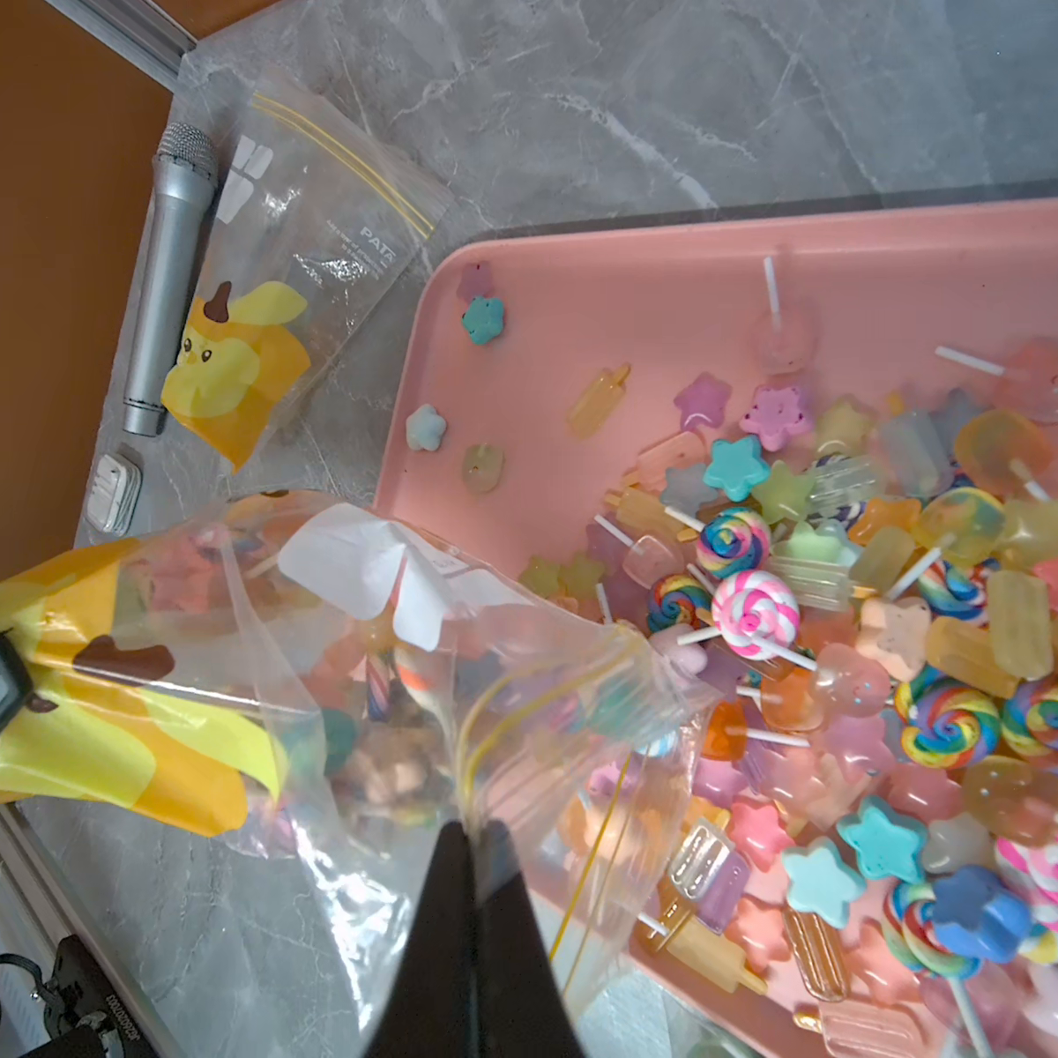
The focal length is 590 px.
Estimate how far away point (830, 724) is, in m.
0.200
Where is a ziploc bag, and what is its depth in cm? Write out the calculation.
Position in the image: (331, 211)
Opposite edges: (165, 405), (363, 131)
Span in pixels = √((363 - 165)² + (405 - 131)²) = 338 px
Physical span ≈ 19.7 cm
Distance from the camera = focal length · physical span / span in pixels = 590 · 19.7 / 338 = 34.4 cm
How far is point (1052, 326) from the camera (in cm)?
18.8
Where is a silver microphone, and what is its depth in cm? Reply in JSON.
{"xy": [184, 170], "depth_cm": 46.8}
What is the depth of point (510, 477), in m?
0.296
